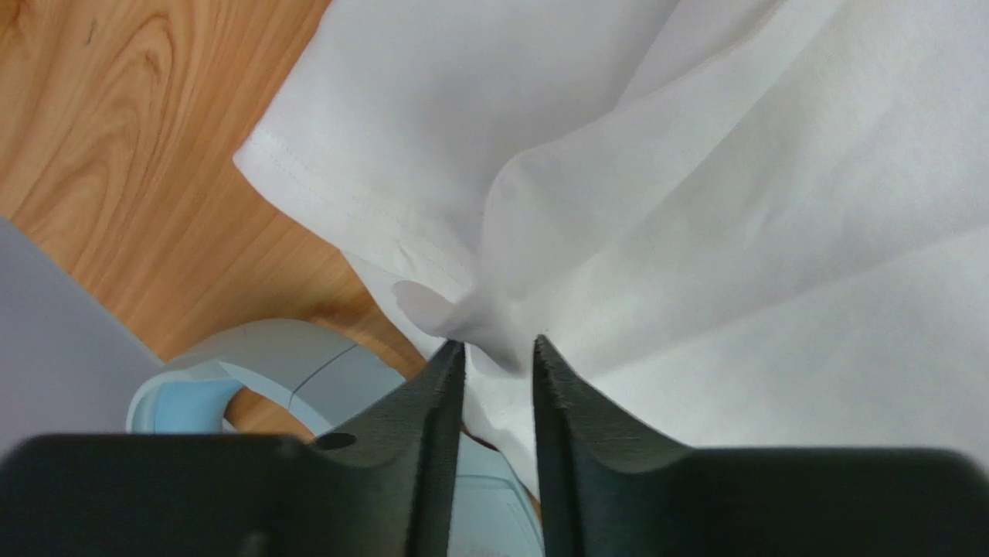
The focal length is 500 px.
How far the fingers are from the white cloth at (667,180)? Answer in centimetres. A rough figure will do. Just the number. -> 7
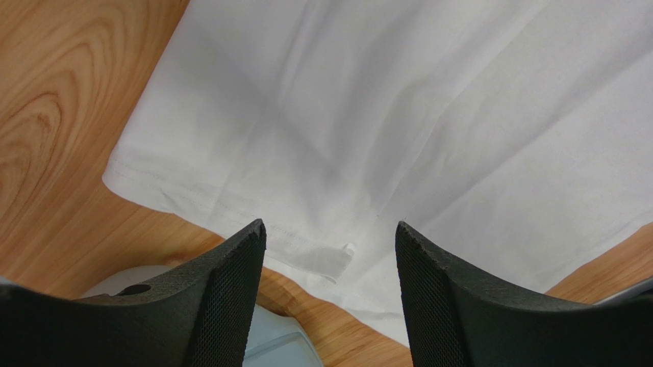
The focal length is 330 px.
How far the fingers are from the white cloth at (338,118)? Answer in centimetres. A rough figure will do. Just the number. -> 7
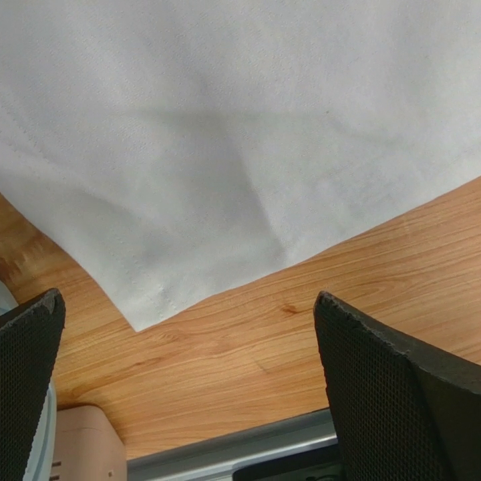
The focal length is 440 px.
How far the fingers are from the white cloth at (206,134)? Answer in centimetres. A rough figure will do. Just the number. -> 6
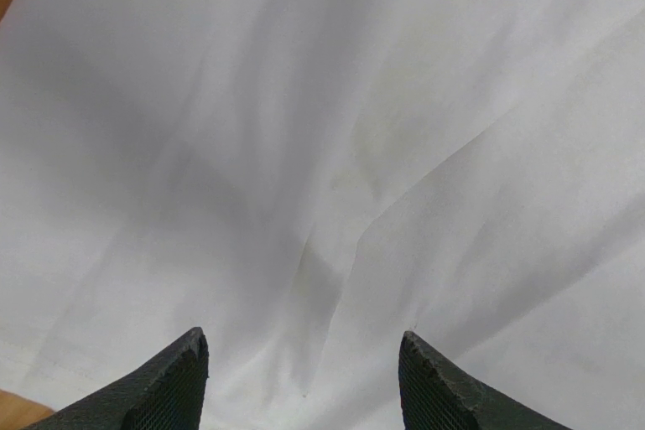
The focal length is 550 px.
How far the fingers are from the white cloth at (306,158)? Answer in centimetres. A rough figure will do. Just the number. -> 6
